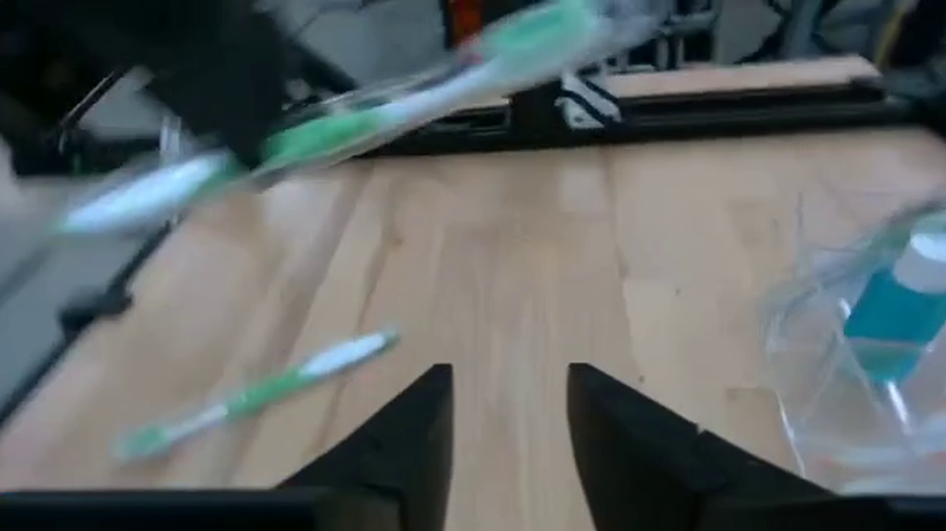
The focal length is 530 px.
> Using the camera on the wrist, should the hand be nudged up or down to point right at the toothbrush @ x=153, y=439?
Needs to go down.
> Along the approach direction, how far must the gripper still advance to reach the toothbrush @ x=153, y=439 in inches? Roughly is fine.
About 7 inches, forward only.
> Operator question: is the toothbrush @ x=153, y=439 on the right of the gripper?
No
> Are the gripper fingertips closer than 6.2 inches to the small blue bottle?
No
